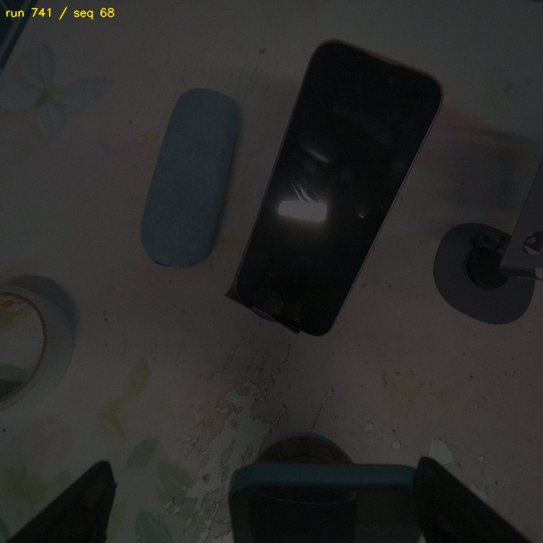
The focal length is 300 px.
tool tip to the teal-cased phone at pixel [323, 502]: 29 mm.
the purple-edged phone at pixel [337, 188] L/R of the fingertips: Right.
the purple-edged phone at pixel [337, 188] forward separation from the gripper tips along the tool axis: 121 mm.
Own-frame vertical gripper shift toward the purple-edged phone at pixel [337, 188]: Up.
